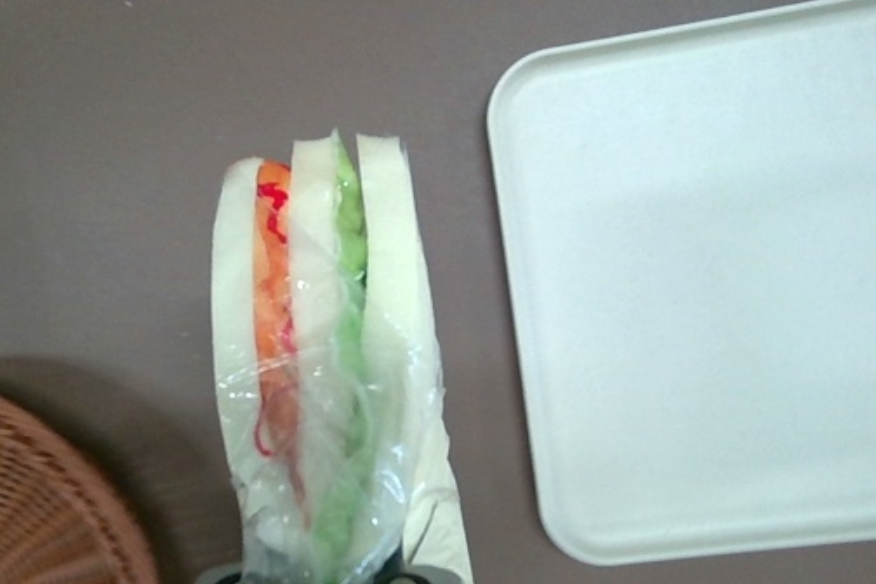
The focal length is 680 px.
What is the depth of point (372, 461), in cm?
12.7
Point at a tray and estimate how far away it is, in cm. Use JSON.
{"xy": [737, 278], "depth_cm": 34.0}
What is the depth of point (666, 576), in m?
0.359
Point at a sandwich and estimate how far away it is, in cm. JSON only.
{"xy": [322, 365], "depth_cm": 13.1}
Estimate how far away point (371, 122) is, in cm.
35.6
